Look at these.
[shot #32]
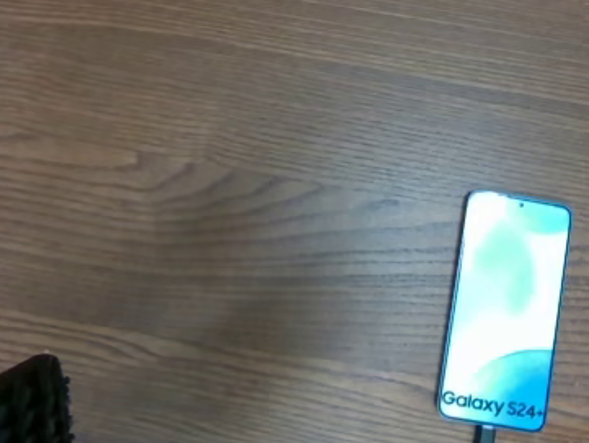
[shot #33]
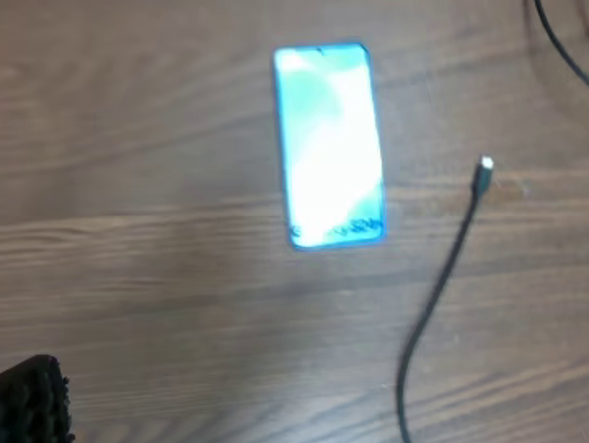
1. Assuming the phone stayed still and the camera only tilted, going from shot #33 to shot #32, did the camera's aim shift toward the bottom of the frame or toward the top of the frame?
toward the top of the frame
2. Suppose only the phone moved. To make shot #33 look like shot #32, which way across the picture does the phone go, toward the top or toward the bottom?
toward the bottom
